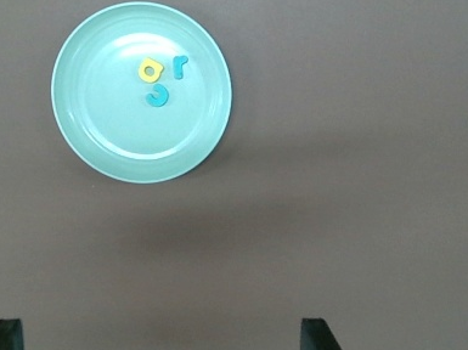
> How far must I translate sideways so my jaws align with the green plate at x=92, y=128? Report lengths in inches. Not visible? Then just say "N/A".
4.1 left
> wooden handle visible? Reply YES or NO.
NO
